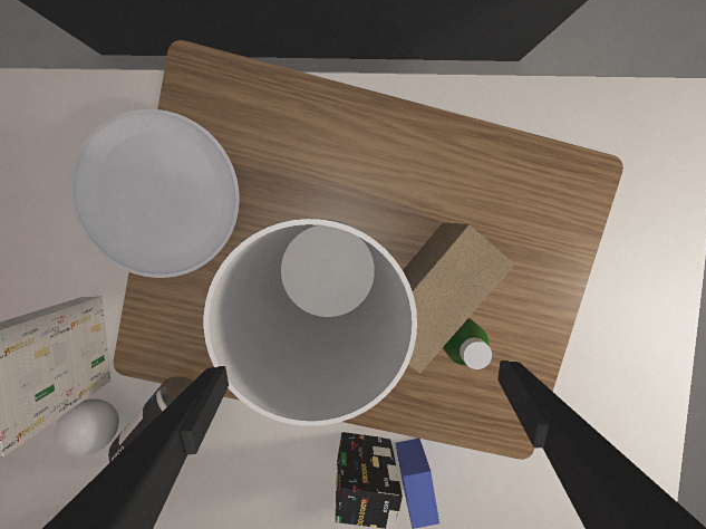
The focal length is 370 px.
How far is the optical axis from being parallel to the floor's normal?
8 deg
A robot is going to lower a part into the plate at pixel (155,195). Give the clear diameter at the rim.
19.4 cm
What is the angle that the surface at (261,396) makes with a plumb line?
0 deg
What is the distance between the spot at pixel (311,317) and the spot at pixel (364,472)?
19.3 cm
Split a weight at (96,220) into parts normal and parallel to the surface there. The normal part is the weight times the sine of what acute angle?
70 deg
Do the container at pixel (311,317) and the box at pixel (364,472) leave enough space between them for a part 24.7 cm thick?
No
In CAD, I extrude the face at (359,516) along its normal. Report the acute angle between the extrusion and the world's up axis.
0 deg
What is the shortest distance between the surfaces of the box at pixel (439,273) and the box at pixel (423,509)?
14.1 cm
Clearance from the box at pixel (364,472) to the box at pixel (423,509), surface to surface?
0.7 cm
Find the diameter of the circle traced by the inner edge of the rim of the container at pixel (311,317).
13.3 cm
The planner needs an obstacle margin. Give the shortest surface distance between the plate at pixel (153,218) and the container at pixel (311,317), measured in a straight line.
6.4 cm
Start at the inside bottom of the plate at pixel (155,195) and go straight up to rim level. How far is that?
1.1 cm
